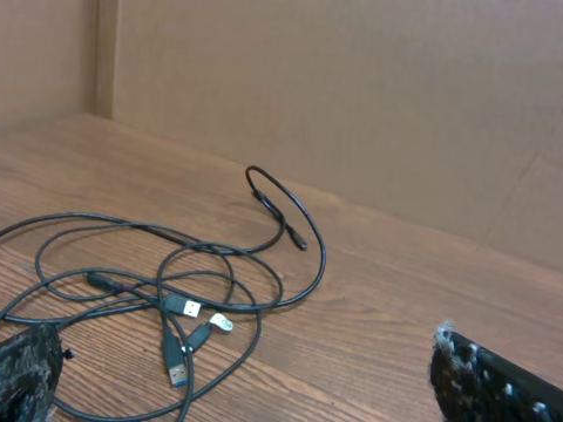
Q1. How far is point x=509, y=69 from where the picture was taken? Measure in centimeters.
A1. Approximately 51.0 cm.

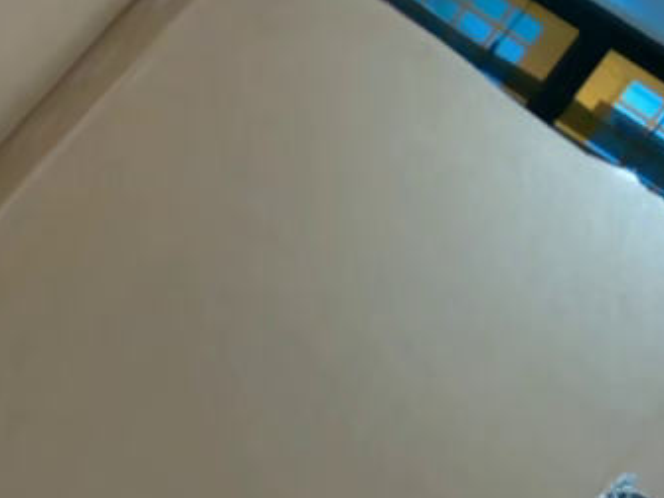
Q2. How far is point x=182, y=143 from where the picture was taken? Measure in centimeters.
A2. Approximately 72.6 cm.

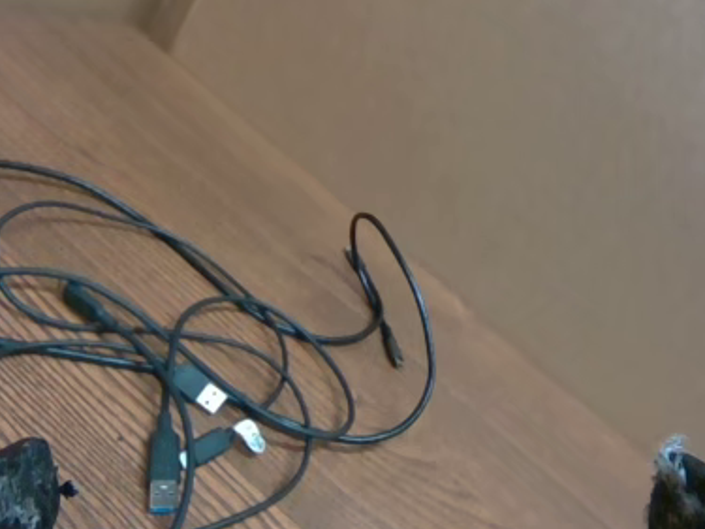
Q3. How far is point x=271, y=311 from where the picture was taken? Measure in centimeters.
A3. Approximately 42.0 cm.

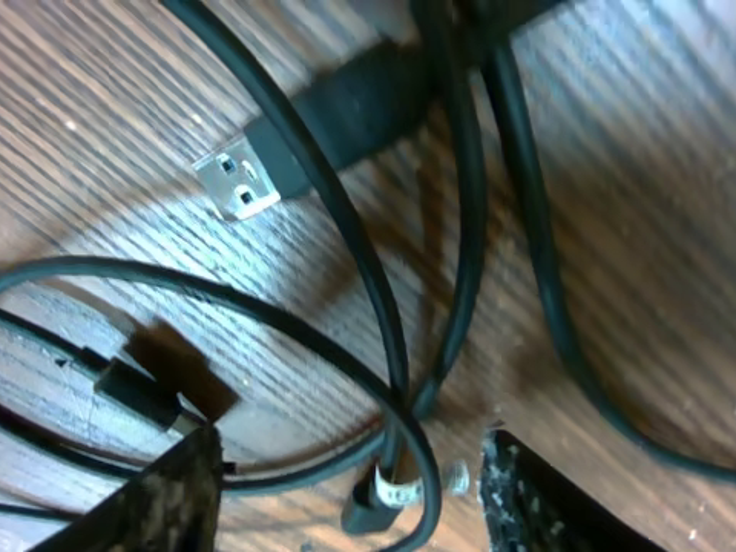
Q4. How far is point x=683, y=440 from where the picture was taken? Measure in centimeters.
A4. Approximately 10.5 cm.

